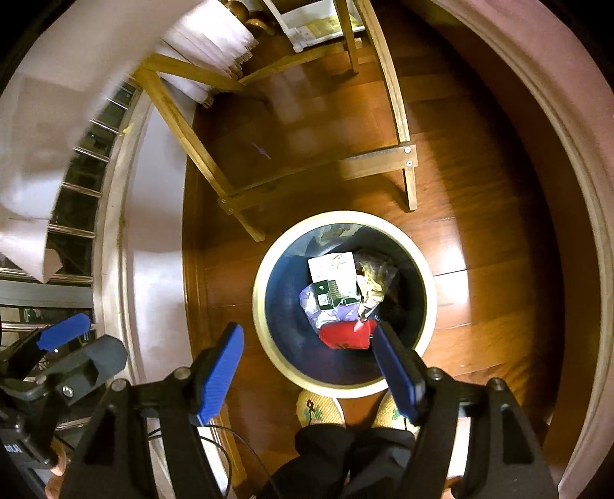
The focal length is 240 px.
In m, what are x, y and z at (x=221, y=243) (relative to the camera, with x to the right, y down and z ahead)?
(-0.255, -0.063, 0.668)

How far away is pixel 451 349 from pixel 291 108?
2.662 ft

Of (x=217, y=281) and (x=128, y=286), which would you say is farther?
(x=217, y=281)

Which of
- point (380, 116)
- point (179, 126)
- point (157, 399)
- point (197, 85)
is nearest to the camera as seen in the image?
point (157, 399)

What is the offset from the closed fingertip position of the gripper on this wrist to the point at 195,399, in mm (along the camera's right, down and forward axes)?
(-39, 9, -66)

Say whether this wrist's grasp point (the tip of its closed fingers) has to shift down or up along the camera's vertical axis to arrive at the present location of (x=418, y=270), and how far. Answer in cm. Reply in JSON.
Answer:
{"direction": "up", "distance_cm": 3.0}

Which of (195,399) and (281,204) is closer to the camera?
(195,399)

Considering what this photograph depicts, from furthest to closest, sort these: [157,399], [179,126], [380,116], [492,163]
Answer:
[380,116]
[492,163]
[179,126]
[157,399]

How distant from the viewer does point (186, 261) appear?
626 mm

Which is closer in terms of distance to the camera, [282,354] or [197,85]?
[282,354]

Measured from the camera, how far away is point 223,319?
2.116ft

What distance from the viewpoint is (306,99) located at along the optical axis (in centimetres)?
62.1

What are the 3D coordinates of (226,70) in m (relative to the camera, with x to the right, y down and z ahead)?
(-0.298, -0.714, 0.610)

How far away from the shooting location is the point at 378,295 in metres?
0.403

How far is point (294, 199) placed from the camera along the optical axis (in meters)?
0.593

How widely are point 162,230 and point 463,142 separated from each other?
83.4 centimetres

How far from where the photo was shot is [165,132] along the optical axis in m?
0.567

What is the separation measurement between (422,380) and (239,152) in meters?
0.793

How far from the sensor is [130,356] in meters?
0.387

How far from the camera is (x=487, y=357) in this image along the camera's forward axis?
0.390 m

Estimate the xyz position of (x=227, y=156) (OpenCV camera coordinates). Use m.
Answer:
(-0.270, -0.365, 0.711)

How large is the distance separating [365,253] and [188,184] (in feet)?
1.967

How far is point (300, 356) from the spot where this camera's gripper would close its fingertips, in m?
0.237

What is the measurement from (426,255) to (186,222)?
0.662 m

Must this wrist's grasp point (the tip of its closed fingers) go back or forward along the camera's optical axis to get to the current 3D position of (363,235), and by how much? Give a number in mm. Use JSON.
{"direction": "forward", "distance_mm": 204}

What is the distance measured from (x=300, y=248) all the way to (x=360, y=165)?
190mm

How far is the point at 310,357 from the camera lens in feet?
1.185
